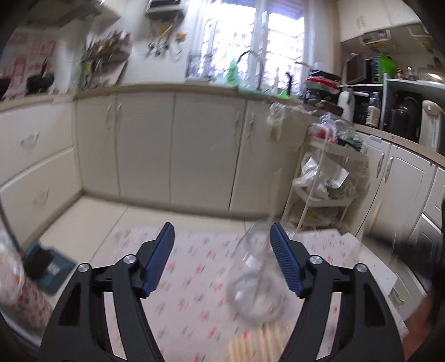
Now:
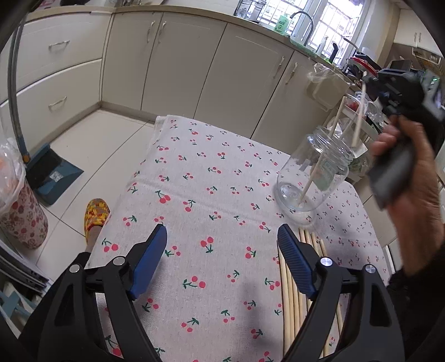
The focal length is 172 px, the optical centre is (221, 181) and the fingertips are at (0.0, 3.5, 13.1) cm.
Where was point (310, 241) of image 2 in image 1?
[271, 335]
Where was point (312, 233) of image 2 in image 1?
[274, 323]
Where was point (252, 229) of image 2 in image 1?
[200, 340]
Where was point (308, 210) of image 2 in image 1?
[270, 299]
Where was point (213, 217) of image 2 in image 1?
[161, 336]
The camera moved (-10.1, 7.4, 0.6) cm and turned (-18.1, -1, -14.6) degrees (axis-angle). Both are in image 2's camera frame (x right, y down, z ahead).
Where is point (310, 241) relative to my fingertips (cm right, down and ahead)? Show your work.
Same point in image 1: (271, 335)
Lens distortion: too large to triangulate
Depth by eye ≈ 20.6 cm
Right of the camera ≈ 12.4 cm
Down from the camera ≈ 8.3 cm
From the fingertips = (right, down, depth) − fingertips = (12.4, 8.3, 20.6) − (0.0, 3.5, 13.1) = (12.4, 4.8, 7.5) cm
Is that point where the fingertips would close? no
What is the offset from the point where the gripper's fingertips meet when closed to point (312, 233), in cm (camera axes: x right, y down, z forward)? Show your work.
Same point in image 1: (274, 323)
Lens distortion: too large to triangulate
Depth by eye ≈ 22.0 cm
Right of the camera ≈ 13.4 cm
Down from the camera ≈ 7.7 cm
From the fingertips = (right, down, depth) − fingertips = (13.4, 7.7, 22.0) − (0.0, 3.5, 13.1) = (13.4, 4.2, 8.9) cm
Is that point where the fingertips would close? no
